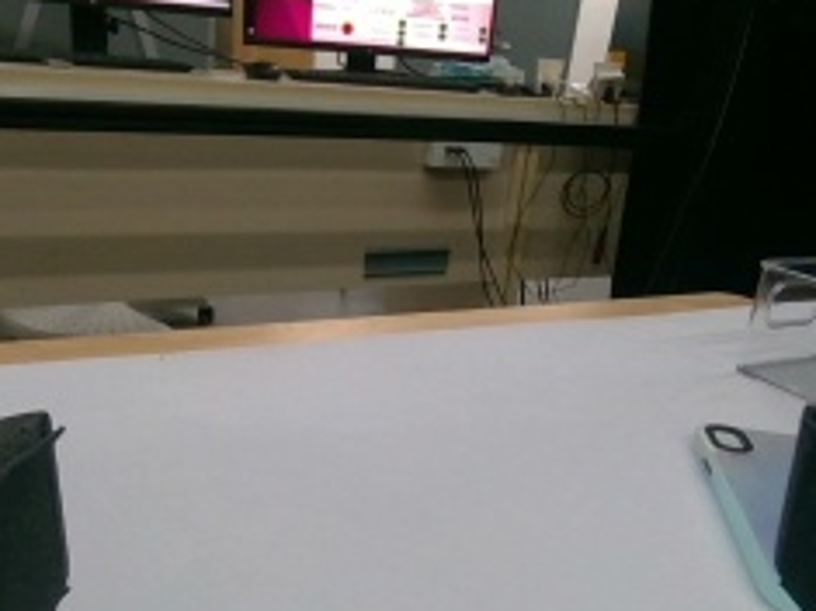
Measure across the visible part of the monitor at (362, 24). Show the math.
Actual span: about 59.2 cm
Opposite edges: (244, 24), (491, 24)
Apparent span = 491 - 244 = 247 px
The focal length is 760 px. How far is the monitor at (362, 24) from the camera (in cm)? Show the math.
Distance from the camera = focal length * actual span / apparent span = 760 * 59.2 / 247 = 182.2 cm
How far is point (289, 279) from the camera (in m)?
1.572
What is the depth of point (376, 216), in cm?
157.8
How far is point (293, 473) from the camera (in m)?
0.338
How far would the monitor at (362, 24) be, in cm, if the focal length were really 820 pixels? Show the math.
Distance from the camera = focal length * actual span / apparent span = 820 * 59.2 / 247 = 196.5 cm
